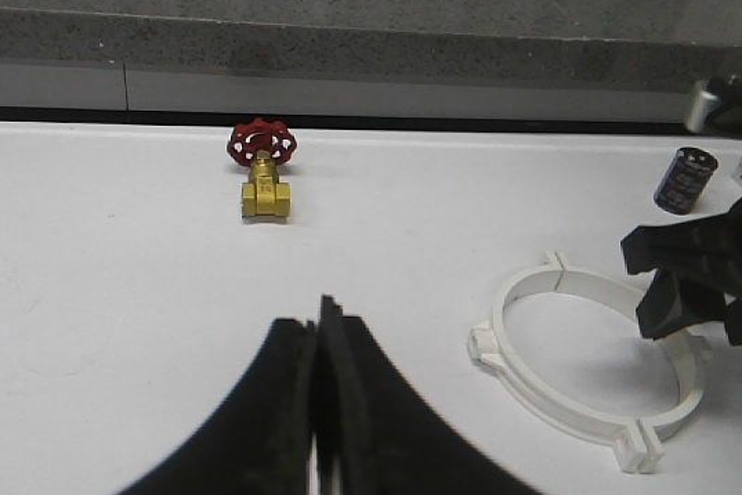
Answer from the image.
1. which is deeper the clamps near 550,396 or the red handwheel near 263,137
the red handwheel
2. how big is the small dark cylinder near 687,177 lengthwise
Use cm. No need to be exact. Don't use digits.
five centimetres
3. From the camera, how far is the small dark cylinder near 687,177 in cm? No need to be exact. Don't use digits.
fifty-three centimetres
